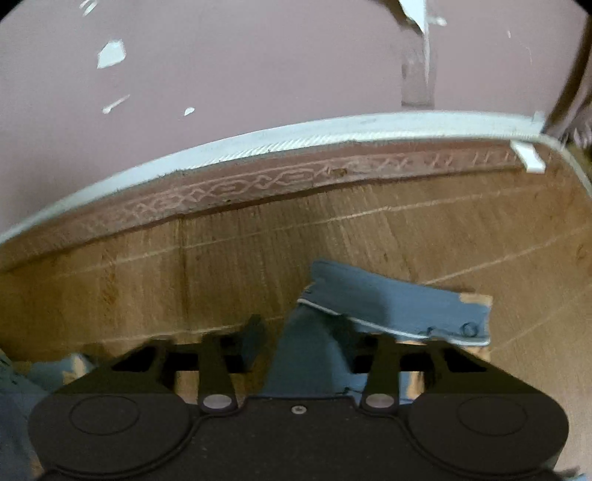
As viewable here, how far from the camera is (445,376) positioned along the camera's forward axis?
0.062 metres

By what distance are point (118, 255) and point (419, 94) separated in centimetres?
34.1

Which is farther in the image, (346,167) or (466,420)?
(346,167)

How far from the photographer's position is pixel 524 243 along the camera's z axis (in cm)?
21.0

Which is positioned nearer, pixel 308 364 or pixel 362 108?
pixel 308 364

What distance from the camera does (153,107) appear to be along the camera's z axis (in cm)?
19.9

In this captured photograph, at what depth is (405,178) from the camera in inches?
9.38

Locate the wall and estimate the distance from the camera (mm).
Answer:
[259,73], 201 mm

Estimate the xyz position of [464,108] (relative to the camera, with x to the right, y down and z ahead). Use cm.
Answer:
(20.3, -18.1, 26.3)

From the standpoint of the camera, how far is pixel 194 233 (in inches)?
8.44

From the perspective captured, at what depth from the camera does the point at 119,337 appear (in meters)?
0.174

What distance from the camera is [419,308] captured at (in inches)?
7.32

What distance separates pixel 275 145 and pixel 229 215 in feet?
0.305

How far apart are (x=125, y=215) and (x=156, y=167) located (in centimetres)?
6.3

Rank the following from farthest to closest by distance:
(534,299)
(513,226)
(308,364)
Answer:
1. (513,226)
2. (534,299)
3. (308,364)

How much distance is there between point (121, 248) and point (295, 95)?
0.213m

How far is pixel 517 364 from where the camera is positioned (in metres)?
0.161

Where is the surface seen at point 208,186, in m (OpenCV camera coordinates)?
(-0.084, -0.061, 0.235)
